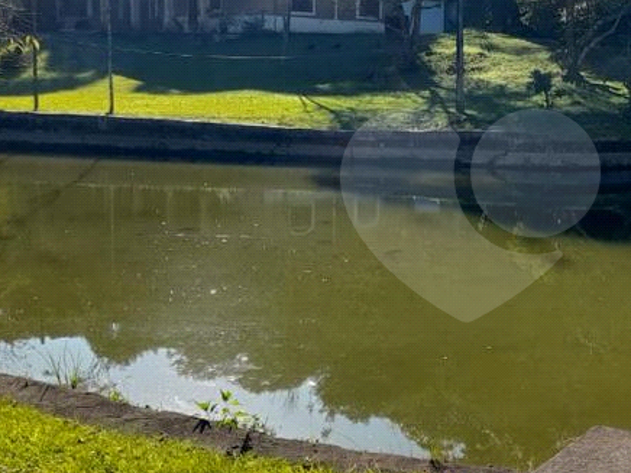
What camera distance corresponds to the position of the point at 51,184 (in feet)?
63.5

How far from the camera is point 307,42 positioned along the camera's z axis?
36136 millimetres

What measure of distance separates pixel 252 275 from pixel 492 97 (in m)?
15.0

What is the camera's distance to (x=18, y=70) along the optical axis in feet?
110

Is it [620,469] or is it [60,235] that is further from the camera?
[60,235]

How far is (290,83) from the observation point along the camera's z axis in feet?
98.5

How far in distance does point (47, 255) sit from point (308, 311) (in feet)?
13.2

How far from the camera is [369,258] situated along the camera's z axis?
1303cm

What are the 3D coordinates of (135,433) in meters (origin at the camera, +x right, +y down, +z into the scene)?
(-0.83, 0.92, 5.48)

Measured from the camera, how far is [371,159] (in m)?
22.1

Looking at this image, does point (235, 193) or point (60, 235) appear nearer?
point (60, 235)

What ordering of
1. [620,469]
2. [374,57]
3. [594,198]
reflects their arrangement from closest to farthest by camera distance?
[620,469] < [594,198] < [374,57]

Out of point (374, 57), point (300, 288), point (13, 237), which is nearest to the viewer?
point (300, 288)

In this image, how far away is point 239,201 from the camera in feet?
57.7

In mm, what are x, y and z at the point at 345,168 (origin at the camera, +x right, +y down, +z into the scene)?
(574, -1288, 21509)

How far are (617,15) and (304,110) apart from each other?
7.57 m

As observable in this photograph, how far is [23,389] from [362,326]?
424 centimetres

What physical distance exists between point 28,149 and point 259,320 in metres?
14.6

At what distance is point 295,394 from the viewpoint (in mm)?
8226

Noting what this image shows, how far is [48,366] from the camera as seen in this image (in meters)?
8.81

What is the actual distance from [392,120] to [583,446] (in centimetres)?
1904

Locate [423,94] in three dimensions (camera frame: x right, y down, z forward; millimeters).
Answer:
(2568, -3382, 26843)

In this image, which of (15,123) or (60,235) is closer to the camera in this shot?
(60,235)
